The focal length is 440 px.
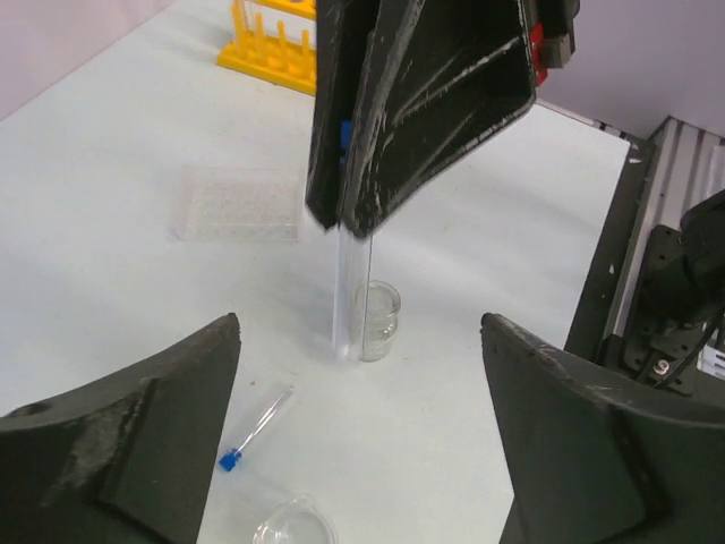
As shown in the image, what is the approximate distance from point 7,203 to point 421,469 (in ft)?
1.69

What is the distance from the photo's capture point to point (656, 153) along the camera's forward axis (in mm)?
604

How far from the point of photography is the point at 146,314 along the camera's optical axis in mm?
430

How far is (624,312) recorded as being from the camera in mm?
467

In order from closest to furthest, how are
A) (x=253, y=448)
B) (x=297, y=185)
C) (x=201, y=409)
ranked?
(x=201, y=409) < (x=253, y=448) < (x=297, y=185)

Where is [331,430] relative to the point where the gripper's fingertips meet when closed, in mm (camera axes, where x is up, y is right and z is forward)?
(-119, -29, 241)

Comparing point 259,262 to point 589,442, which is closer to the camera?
point 589,442

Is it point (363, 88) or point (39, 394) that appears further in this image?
point (39, 394)

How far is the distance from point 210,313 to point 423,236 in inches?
9.49

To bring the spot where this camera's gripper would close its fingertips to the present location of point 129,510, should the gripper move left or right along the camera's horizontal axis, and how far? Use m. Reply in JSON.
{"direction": "left", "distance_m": 0.041}

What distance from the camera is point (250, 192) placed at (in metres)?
0.51

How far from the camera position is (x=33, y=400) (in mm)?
384

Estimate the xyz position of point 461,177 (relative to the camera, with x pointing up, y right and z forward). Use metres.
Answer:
(0.121, 0.117, 0.546)

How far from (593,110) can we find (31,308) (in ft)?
2.51

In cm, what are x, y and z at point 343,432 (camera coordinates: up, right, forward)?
(-13.9, -2.0, 39.1)

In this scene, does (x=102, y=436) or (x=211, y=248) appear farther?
(x=211, y=248)

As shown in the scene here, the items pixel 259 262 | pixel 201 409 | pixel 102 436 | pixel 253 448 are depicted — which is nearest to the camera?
pixel 102 436

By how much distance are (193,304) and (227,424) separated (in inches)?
4.93

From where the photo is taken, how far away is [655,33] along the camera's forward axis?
0.56m

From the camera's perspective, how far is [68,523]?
0.220 ft

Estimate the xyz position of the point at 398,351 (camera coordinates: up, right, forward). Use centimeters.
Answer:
(-7.4, 3.1, 43.2)

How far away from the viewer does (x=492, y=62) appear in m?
0.15

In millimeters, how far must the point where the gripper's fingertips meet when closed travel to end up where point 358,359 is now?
281

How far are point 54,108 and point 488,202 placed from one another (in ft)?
1.82

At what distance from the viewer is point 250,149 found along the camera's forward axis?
54.4cm

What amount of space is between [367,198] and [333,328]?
0.988 feet

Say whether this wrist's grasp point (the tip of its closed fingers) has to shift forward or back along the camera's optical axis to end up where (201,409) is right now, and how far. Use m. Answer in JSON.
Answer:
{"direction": "back", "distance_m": 0.036}
